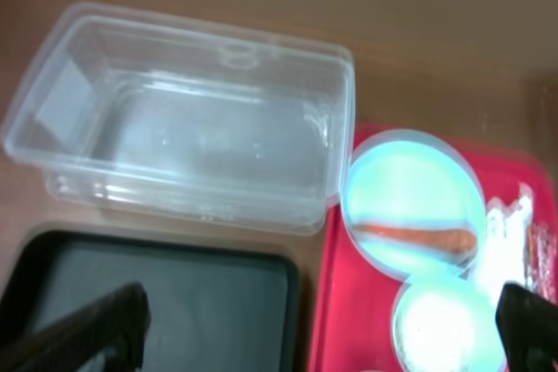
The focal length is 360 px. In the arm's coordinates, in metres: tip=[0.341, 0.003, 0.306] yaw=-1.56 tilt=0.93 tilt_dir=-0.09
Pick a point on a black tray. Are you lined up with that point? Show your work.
Black tray: at (222, 292)
Where the gripper would land if lowered vertically: (282, 341)
Gap right in the image ≈ -0.068 m
Gap up in the image ≈ 0.046 m
Image right, in the arm's axes = (cos(yaw), sin(yaw)) = (cos(-1.56), sin(-1.56)) = (0.011, -1.000)
Image up, in the arm's axes = (-sin(yaw), cos(yaw)) = (1.000, 0.011)
Move = gap right * image right + gap up * image up = -0.068 * (0.011, -1.000) + 0.046 * (1.000, 0.011) = (0.045, 0.069) m
Goal = tip + move = (0.341, 0.003) + (0.045, 0.069) = (0.386, 0.072) m
Length of the move = sqrt(0.045^2 + 0.069^2) = 0.082 m
Lined up (within 0.02 m)? 0.082 >= 0.02, so no
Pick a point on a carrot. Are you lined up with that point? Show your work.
Carrot: at (454, 240)
Where the gripper would land if lowered vertically: (282, 341)
Gap right in the image ≈ 0.186 m
Gap up in the image ≈ 0.106 m
Image right, in the arm's axes = (cos(yaw), sin(yaw)) = (cos(-1.56), sin(-1.56)) = (0.011, -1.000)
Image up, in the arm's axes = (-sin(yaw), cos(yaw)) = (1.000, 0.011)
Move = gap right * image right + gap up * image up = 0.186 * (0.011, -1.000) + 0.106 * (1.000, 0.011) = (0.108, -0.185) m
Goal = tip + move = (0.341, 0.003) + (0.108, -0.185) = (0.449, -0.182) m
Length of the move = sqrt(0.108^2 + (-0.185)^2) = 0.214 m
Lined up (within 0.02 m)? 0.214 >= 0.02, so no
